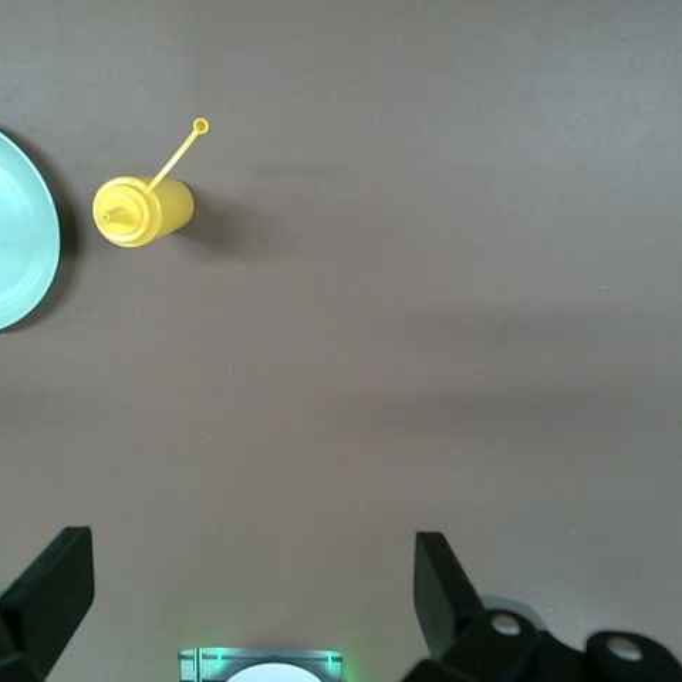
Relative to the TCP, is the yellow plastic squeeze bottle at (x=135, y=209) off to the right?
no
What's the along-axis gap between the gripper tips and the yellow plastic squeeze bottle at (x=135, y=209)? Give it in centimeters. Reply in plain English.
Something like 22.1 cm.
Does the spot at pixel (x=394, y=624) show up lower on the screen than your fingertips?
Yes.
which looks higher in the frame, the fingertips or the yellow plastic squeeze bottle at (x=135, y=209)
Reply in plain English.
In the frame, the yellow plastic squeeze bottle at (x=135, y=209) appears higher than the fingertips.
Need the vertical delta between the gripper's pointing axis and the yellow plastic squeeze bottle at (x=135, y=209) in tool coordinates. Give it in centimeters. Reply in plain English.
Around 12.5 cm up, I think.
